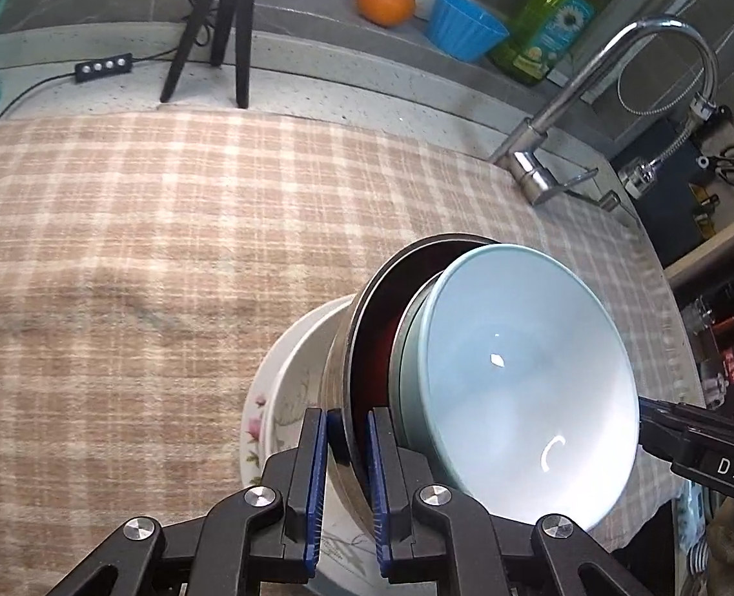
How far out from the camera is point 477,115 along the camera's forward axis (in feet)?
1.782

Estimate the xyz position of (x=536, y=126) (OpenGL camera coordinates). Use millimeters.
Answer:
(196, 199, -399)

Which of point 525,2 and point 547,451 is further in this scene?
point 525,2

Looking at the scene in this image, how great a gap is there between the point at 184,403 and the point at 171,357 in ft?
0.094

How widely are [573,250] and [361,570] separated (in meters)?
0.430

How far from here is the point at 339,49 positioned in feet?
1.373

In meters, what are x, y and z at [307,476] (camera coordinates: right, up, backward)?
(-0.014, -0.041, -0.085)

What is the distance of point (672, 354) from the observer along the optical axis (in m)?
0.486

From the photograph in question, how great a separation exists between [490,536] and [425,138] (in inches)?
19.07

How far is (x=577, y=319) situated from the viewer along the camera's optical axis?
14.9 cm

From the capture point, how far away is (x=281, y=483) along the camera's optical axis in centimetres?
8.3

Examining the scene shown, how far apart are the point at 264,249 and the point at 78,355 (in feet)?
0.470

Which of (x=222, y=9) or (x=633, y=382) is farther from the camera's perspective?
(x=222, y=9)

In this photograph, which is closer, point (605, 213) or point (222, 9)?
point (222, 9)

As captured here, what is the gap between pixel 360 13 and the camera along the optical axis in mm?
410

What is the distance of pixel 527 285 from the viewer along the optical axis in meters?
0.144

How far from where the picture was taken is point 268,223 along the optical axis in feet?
0.916
